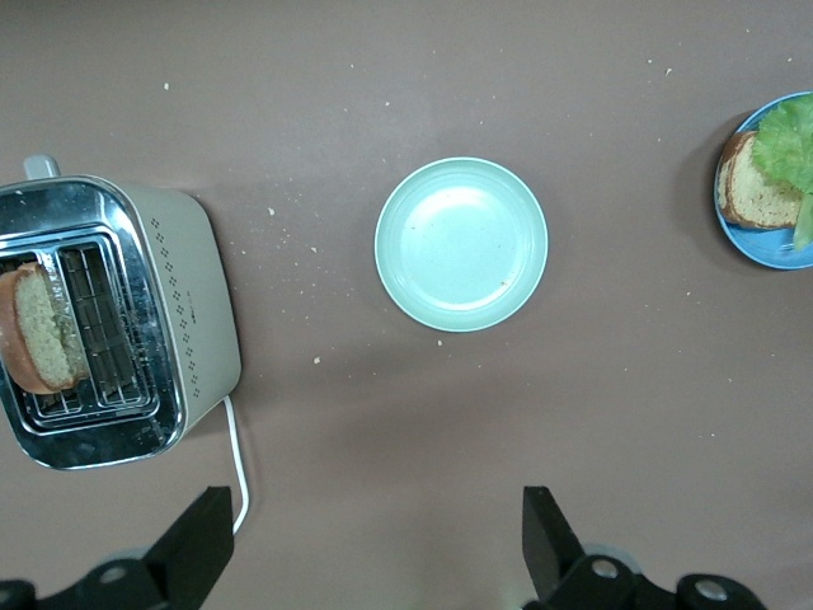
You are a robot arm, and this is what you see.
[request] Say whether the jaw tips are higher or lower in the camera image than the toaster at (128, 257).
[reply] Lower
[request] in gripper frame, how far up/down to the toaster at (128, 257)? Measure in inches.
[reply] Up: 3.3 in
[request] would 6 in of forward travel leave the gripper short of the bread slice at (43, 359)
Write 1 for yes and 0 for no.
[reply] 1
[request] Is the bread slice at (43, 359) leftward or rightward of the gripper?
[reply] Left
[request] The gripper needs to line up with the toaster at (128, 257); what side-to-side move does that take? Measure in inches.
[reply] Left: 8.8 in
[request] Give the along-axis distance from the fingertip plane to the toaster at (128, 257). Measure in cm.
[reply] ~24.7 cm
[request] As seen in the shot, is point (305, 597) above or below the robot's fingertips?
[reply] Below
